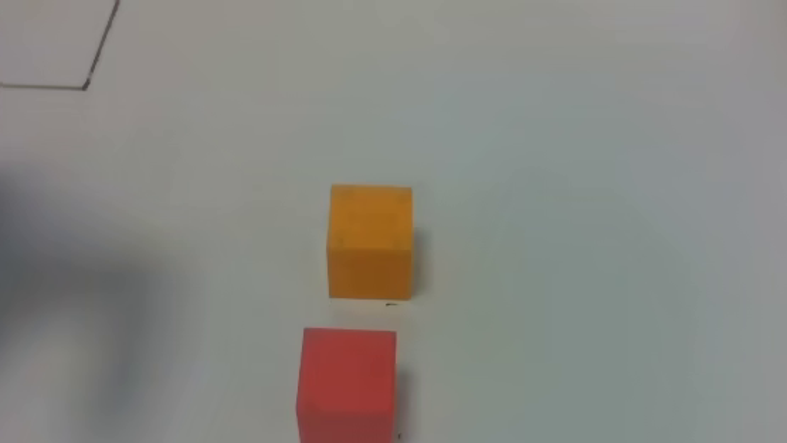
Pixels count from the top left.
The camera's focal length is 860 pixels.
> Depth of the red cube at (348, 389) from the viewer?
I'd say 36.2 centimetres.
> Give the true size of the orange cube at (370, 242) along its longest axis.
Roughly 5.7 centimetres at its longest.
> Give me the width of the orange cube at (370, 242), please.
I'd say 4.0 centimetres.
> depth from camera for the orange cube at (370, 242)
Looks like 41.1 centimetres.
